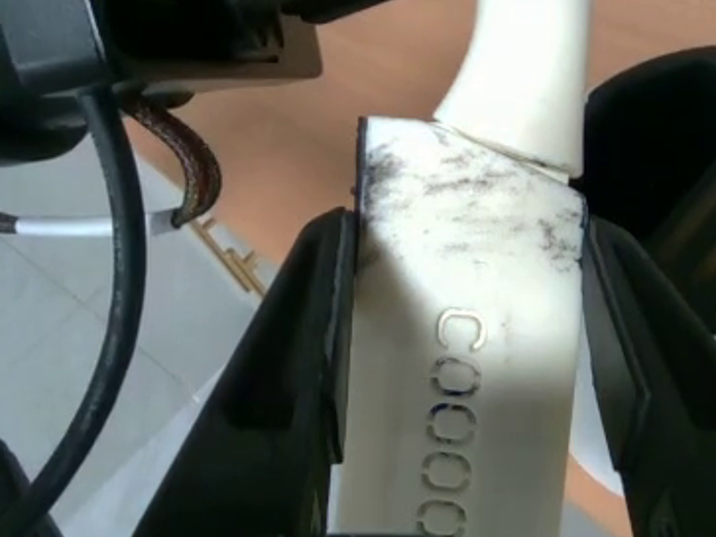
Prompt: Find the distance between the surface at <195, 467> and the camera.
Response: Its depth is about 76 millimeters.

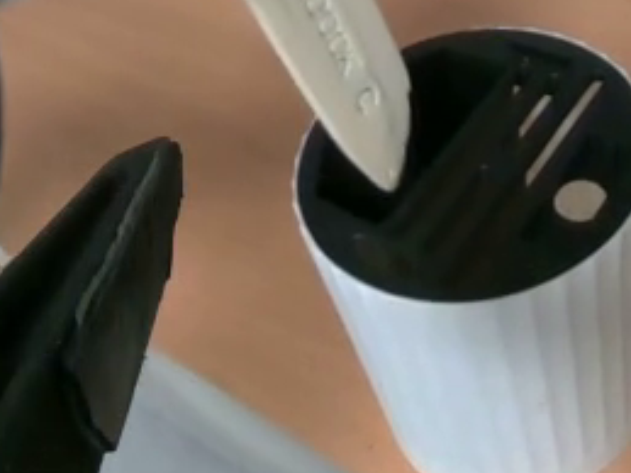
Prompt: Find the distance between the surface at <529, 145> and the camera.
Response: Its depth is about 311 millimeters.

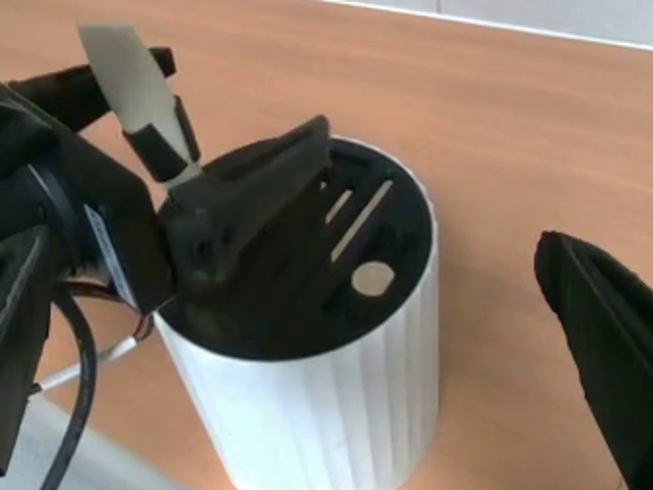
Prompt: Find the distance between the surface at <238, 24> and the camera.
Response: Its depth is about 818 millimeters.

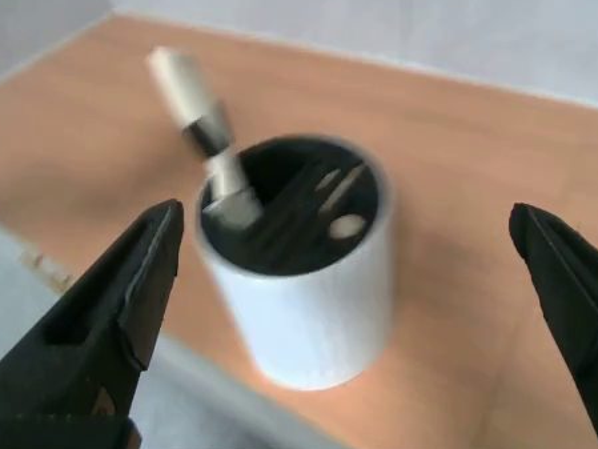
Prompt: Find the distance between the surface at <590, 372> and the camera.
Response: Its depth is about 85 millimeters.

